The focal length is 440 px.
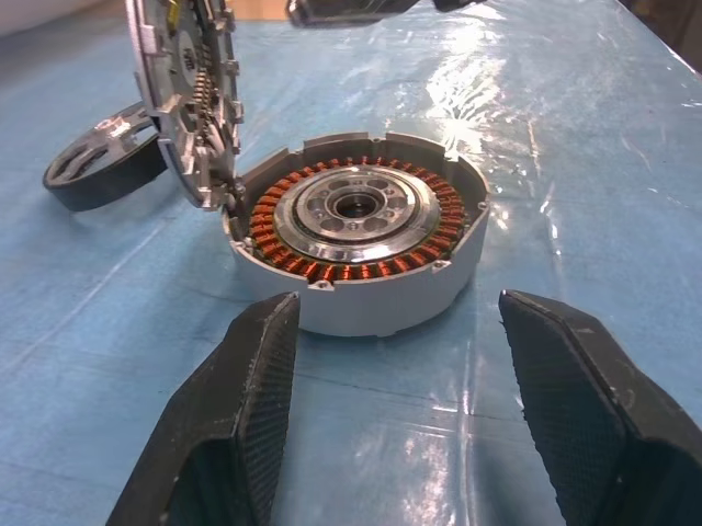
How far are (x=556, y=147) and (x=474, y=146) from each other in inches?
1.70

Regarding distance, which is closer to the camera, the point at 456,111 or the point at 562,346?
the point at 562,346

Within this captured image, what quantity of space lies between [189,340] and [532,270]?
0.424ft

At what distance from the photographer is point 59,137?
0.303 meters

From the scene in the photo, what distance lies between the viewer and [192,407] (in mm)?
66

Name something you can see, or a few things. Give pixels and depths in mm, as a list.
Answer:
- housing [362, 247]: 142 mm
- round silver lid [184, 99]: 123 mm

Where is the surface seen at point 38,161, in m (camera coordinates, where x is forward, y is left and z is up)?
(0.275, 0.202, 0.069)

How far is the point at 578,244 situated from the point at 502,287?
0.041 metres

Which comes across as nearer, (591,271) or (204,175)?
(204,175)

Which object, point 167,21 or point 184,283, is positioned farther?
point 184,283

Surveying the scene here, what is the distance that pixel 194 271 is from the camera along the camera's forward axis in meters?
0.181

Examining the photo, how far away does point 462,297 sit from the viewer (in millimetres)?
156

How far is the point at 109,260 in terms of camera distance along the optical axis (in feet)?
0.631

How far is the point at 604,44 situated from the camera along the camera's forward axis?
36.6 centimetres

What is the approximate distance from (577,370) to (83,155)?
0.236 meters

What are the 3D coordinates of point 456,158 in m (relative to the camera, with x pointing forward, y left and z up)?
(0.172, -0.042, 0.044)

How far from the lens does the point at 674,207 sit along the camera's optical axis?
0.184 metres

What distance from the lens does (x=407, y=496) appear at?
10.9 centimetres
